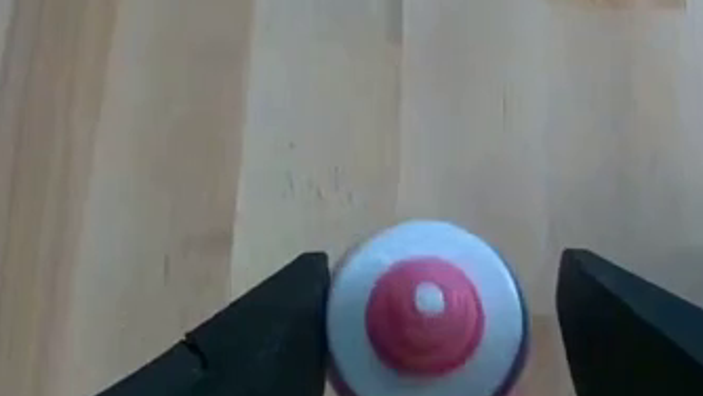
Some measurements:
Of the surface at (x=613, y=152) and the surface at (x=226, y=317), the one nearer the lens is the surface at (x=226, y=317).
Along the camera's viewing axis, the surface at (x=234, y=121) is 20.6 centimetres out.
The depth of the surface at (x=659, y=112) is 19.5 centimetres.
